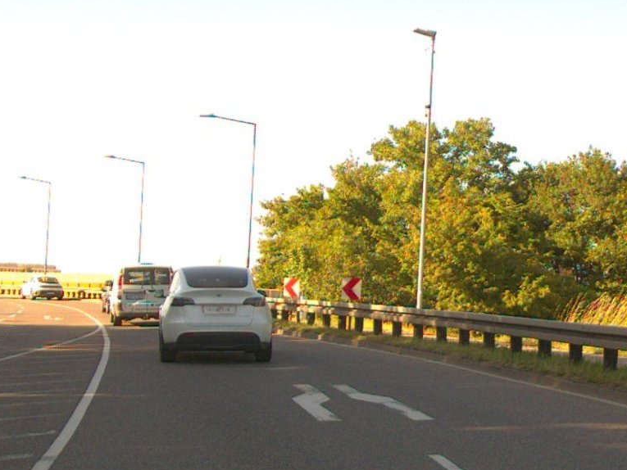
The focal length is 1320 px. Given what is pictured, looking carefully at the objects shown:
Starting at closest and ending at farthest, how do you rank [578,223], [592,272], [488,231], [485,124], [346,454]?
[346,454]
[488,231]
[578,223]
[485,124]
[592,272]

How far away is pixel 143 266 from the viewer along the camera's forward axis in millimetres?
39941

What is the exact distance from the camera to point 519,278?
49.7 metres

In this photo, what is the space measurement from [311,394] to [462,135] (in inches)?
1790

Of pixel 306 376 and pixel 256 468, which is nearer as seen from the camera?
pixel 256 468

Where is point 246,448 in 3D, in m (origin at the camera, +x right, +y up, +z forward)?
(-0.59, -1.79, 11.66)

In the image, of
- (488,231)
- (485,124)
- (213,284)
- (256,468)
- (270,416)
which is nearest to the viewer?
(256,468)

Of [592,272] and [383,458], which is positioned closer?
[383,458]

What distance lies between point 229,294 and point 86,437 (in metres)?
9.68

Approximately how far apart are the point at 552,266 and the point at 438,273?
12.7m

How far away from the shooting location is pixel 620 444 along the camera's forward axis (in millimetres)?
11785

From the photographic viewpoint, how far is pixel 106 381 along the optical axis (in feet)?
63.1

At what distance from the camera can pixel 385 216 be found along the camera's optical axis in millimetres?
58746

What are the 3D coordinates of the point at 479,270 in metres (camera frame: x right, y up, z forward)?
(6.43, -1.30, 50.70)

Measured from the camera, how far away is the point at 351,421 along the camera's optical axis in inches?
550

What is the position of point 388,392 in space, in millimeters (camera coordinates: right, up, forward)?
(1005, -1998, 17481)

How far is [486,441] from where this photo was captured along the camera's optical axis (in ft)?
40.4

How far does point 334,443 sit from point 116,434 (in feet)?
7.27

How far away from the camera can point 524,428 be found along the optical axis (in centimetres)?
1324

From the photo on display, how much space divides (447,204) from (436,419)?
3580 centimetres

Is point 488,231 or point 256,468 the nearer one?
point 256,468

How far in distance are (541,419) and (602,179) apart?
4457cm

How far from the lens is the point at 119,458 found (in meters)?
11.2
